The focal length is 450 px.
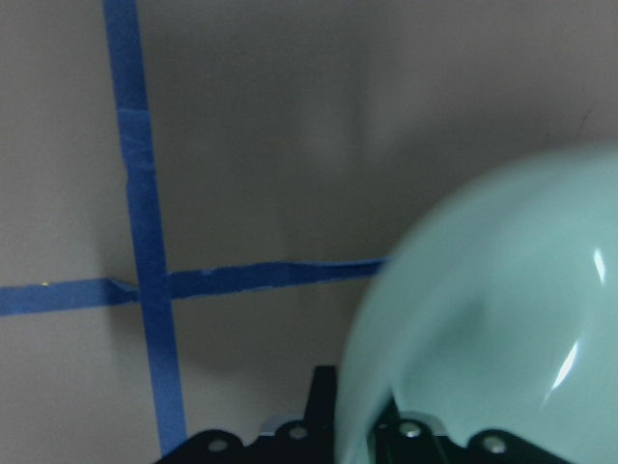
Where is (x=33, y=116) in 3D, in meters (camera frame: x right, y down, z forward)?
(-0.089, -0.036, 0.142)

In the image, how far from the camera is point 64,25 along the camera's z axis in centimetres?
13.8

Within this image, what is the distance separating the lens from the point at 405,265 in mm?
179

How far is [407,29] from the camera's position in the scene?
159 millimetres

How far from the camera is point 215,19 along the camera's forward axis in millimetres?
147

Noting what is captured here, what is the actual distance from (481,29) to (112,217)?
0.147 m

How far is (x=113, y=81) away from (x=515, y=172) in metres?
0.152

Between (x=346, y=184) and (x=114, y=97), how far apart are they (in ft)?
0.274

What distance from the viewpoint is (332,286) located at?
0.575ft

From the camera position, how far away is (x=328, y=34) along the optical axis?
0.506 feet

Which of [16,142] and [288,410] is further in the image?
[288,410]

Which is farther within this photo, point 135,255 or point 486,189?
point 486,189

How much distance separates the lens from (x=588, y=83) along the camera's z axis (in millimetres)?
178

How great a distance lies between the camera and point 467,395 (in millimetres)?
178

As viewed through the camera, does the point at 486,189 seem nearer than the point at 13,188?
No

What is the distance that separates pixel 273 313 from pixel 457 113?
10.2cm

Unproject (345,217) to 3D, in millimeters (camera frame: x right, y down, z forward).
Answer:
(11, -5, 170)

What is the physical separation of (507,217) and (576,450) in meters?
0.099

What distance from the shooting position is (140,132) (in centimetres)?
15.0

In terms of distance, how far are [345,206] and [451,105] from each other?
55 mm

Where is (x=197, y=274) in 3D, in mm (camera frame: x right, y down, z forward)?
(-43, 16, 163)
